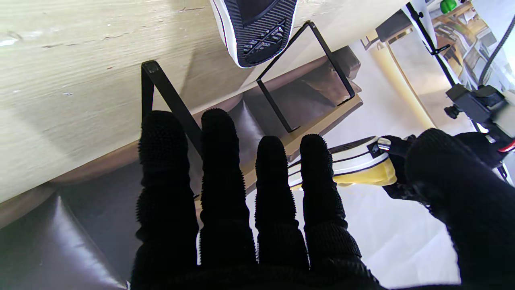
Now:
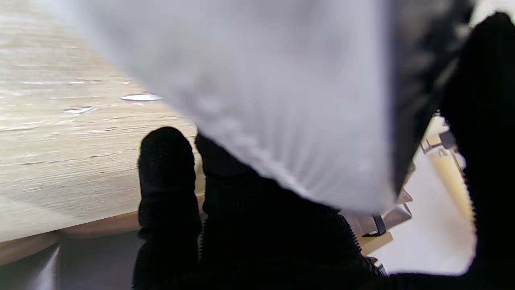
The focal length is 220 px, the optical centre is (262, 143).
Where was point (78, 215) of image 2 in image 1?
[73, 151]
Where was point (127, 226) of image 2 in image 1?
[121, 162]
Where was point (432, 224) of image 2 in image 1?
[377, 106]
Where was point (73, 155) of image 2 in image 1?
[90, 34]
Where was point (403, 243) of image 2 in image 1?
[359, 124]
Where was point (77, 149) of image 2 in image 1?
[96, 22]
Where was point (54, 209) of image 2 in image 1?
[54, 139]
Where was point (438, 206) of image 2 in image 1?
[380, 91]
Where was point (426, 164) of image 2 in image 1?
[368, 59]
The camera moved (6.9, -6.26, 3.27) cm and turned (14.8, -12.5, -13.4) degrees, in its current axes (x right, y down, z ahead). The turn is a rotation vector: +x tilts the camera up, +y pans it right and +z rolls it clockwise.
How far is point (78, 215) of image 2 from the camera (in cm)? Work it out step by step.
Same point in image 1: (73, 151)
Lens distortion: small
Corrected for the turn = (73, 151) rotated by (-14.8, 12.5, 13.4) degrees = (138, 170)
Parallax in x = 138 - 78 = 60 px
Pixels from centre = 138 - 262 = -124 px
Depth = (focal length · move right - pixels from centre · move ahead) / parallax = (220 · 6.9 - (-124) · 3.27) / 60 = (1518 - (-405.48)) / 60 = 1923.48 / 60 = 32.1 cm
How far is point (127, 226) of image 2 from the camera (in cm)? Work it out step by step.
Same point in image 1: (121, 162)
Lens distortion: small
Corrected for the turn = (121, 162) rotated by (-14.8, 12.5, 13.4) degrees = (171, 190)
Parallax in x = 171 - 127 = 44 px
Pixels from centre = 171 - 262 = -91 px
Depth = (focal length · move right - pixels from centre · move ahead) / parallax = (220 · 6.9 - (-91) · 3.27) / 44 = (1518 - (-297.57)) / 44 = 1815.57 / 44 = 41.3 cm
